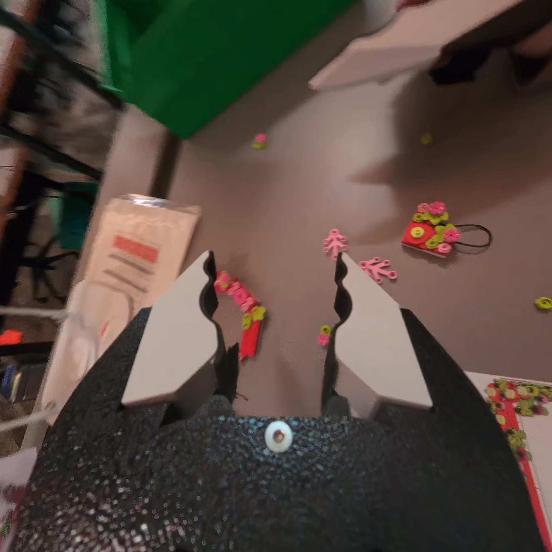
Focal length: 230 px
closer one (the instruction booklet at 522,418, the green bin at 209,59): the instruction booklet
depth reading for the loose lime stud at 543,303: 14.9cm
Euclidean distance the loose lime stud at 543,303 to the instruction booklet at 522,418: 7.3cm
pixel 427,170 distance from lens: 19.2cm
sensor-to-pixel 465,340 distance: 16.3cm
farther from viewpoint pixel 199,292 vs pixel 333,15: pixel 333,15
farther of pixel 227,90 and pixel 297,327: pixel 227,90
